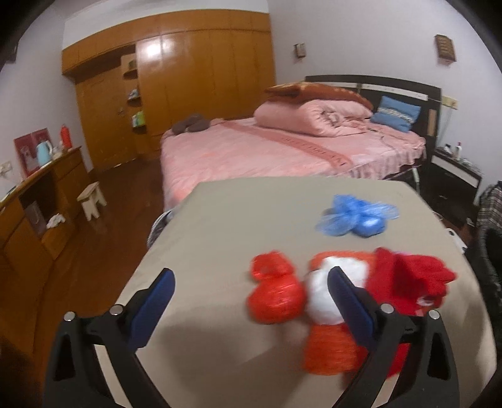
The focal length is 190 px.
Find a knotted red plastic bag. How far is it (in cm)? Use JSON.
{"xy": [279, 298], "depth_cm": 16.1}
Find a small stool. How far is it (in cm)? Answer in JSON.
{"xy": [91, 196], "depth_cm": 132.5}
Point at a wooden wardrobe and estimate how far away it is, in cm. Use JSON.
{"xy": [208, 62], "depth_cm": 227.0}
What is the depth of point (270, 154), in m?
0.792
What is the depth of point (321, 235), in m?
0.278
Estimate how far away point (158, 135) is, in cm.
257.5
